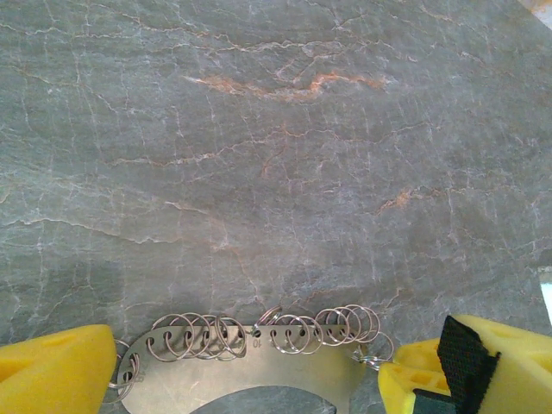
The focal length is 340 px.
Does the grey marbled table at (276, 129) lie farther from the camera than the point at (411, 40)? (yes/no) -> no
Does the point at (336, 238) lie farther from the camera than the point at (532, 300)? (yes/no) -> no
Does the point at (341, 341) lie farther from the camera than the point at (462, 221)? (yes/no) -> no
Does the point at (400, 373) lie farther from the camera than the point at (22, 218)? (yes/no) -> yes
